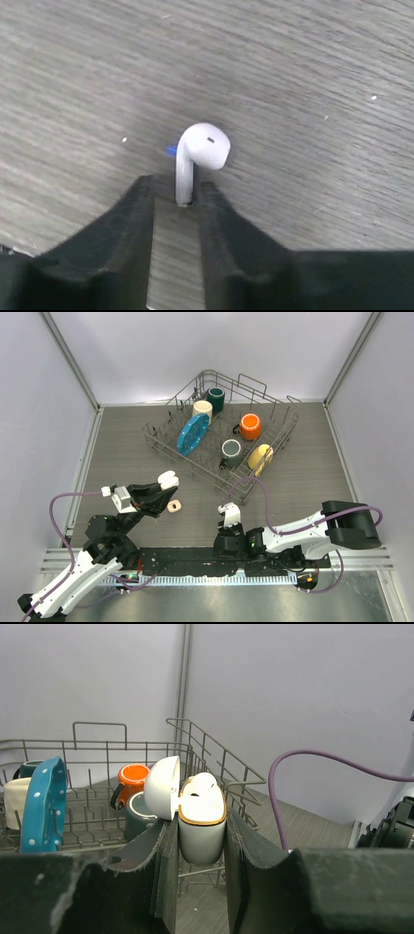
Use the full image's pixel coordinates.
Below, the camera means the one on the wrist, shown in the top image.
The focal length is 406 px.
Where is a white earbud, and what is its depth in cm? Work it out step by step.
Position in the image: (202, 148)
Edges: (175, 179), (221, 130)
Apparent span = √((221 − 175)² + (179 − 130)²) = 67 px
Physical span ≈ 2.5 cm
Depth = focal length × physical span ÷ apparent span = 406 × 2.5 ÷ 67 = 15.1 cm
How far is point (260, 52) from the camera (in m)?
0.147
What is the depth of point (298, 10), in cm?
14.6
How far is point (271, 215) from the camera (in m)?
0.150
